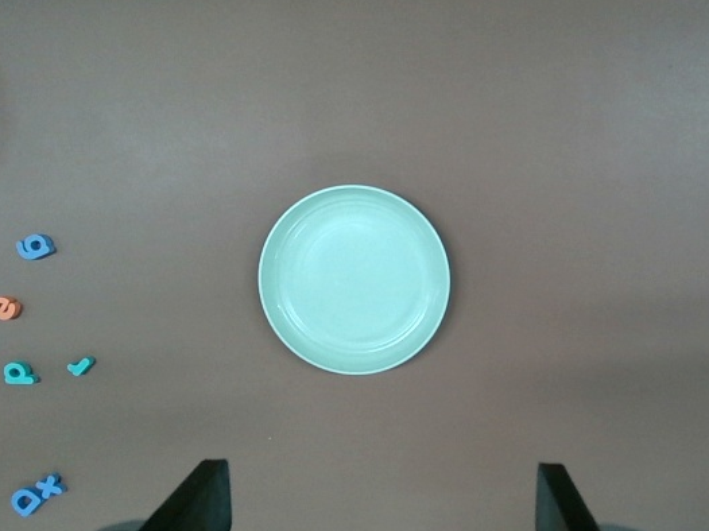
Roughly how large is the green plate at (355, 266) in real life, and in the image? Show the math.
Physical size ≈ 19.8 cm
Edges: (259, 279), (449, 279)
Size in the image = 449 - 259 = 190 px
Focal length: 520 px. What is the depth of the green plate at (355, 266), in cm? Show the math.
Distance = focal length · physical size / size in the image = 520 · 19.8 / 190 = 54.2 cm
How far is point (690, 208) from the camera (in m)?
0.55
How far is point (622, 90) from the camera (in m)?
0.53
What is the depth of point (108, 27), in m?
0.53
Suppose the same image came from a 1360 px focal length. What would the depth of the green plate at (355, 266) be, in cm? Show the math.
Distance = focal length · physical size / size in the image = 1360 · 19.8 / 190 = 141.7 cm
